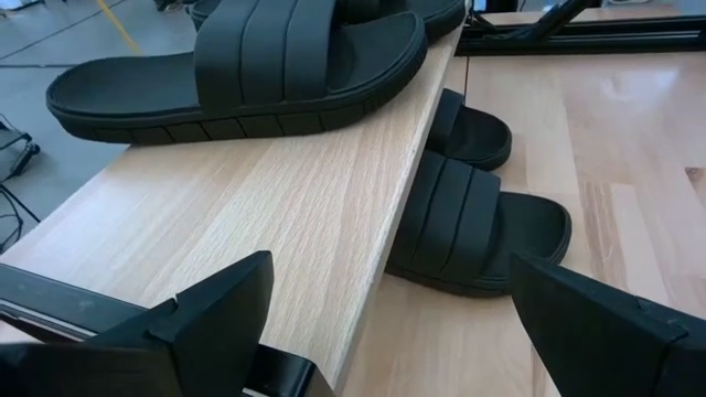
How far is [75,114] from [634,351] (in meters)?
0.277

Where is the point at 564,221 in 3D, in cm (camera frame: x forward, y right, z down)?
(26.8, 15.7, 1.4)

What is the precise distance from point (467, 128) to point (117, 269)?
31.3cm

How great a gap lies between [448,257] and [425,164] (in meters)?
0.077

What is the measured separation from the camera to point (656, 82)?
385mm

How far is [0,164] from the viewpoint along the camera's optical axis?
5.775ft

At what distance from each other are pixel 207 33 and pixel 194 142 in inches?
2.48

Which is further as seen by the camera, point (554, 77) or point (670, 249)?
point (554, 77)

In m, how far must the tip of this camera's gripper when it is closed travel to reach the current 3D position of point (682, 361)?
0.068

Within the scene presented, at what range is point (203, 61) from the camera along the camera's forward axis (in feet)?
0.639

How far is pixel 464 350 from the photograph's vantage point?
0.240 meters

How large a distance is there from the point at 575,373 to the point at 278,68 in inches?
7.16

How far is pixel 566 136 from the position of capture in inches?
13.97

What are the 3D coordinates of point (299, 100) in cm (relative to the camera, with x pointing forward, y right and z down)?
(19.7, -3.1, -5.6)

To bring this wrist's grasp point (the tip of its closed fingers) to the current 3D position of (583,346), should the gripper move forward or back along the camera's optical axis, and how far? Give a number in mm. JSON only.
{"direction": "back", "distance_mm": 34}

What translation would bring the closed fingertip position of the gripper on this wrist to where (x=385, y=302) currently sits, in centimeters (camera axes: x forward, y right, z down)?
(16.2, 1.2, 5.7)

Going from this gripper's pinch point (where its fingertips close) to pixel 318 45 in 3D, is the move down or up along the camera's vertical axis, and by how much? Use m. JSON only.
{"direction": "up", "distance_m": 0.103}

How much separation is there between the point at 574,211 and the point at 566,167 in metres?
0.052

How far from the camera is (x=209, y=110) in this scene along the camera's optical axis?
207 mm

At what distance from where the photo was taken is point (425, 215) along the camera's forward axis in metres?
0.266

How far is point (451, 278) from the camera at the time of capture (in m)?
0.264

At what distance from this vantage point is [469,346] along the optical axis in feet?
0.790

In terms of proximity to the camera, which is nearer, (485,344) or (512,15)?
(485,344)

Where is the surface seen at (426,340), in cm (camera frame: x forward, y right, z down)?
(24.9, 4.9, 9.6)

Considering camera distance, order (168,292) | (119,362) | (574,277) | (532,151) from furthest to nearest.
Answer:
(532,151)
(168,292)
(574,277)
(119,362)

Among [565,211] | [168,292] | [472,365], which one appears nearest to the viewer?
[168,292]

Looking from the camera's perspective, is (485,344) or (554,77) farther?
(554,77)
